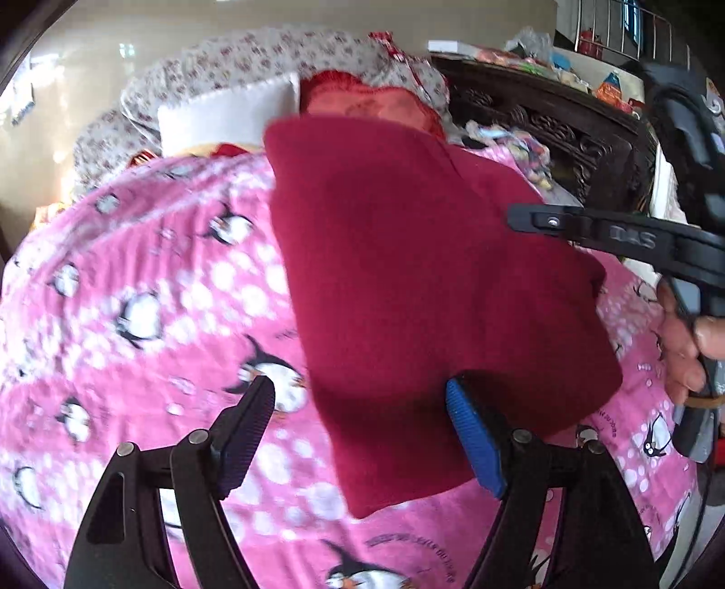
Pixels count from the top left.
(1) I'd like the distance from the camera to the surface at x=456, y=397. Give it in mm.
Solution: roughly 102 mm
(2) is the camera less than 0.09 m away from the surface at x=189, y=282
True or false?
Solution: false
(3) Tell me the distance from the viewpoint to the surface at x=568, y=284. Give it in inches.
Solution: roughly 5.0 in
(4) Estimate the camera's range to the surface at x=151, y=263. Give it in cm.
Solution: roughly 18.6 cm
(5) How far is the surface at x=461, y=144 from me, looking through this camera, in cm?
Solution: roughly 64.8 cm
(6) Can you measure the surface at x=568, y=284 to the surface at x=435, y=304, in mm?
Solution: roughly 86 mm
